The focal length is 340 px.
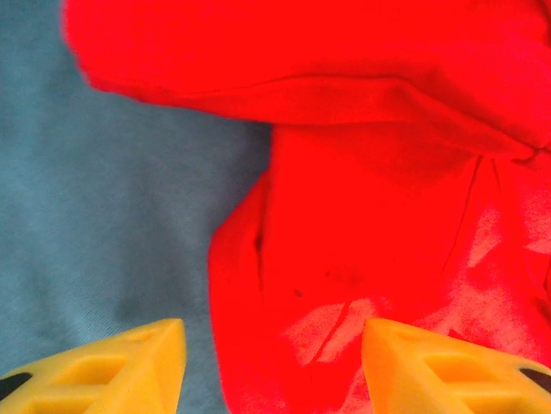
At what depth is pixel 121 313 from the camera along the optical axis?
9.5cm

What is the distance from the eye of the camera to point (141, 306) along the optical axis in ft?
0.317

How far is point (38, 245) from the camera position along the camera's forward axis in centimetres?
8.6

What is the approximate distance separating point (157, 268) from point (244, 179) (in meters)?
0.036

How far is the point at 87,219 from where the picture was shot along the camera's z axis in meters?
0.089

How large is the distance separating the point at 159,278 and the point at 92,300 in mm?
19

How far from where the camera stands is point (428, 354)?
0.070m

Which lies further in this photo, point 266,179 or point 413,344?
point 266,179

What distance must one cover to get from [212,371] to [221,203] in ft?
0.177

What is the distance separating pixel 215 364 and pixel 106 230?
54 millimetres

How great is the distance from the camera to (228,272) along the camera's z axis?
0.094 m

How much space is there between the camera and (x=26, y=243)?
0.085 meters

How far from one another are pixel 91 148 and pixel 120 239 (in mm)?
25

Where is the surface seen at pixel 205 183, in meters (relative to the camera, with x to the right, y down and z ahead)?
(-0.020, -0.007, 0.097)

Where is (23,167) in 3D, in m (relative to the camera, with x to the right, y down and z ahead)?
(-0.062, -0.010, 0.082)

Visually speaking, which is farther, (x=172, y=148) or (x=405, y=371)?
(x=172, y=148)

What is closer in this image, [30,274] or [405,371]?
[405,371]

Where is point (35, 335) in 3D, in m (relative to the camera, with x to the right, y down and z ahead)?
(-0.064, 0.034, 0.088)

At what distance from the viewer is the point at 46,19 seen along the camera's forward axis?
7.4 cm

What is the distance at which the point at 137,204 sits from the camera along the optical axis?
3.64 inches
